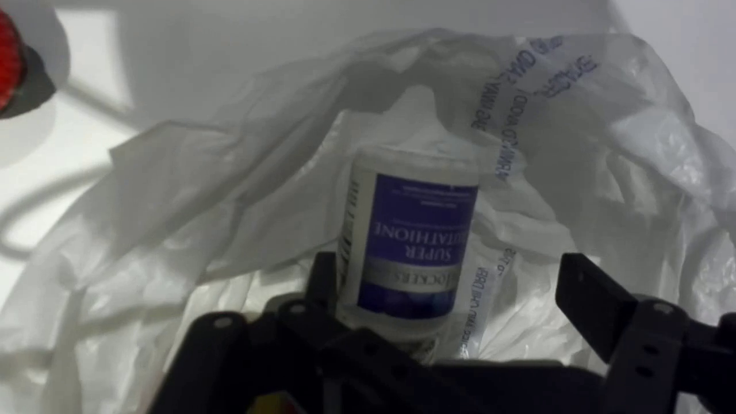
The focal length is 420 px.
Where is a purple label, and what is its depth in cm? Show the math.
Location: (411, 241)
Opposite edges: (406, 318), (427, 183)
Size in the image = √((427 - 406)² + (318 - 183)²) = 137 px
Real size ≈ 4.7 cm
Depth = focal length · real size / size in the image = 420 · 4.7 / 137 = 14.4 cm
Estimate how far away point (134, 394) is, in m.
0.131
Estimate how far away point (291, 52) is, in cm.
16.7
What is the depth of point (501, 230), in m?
0.186
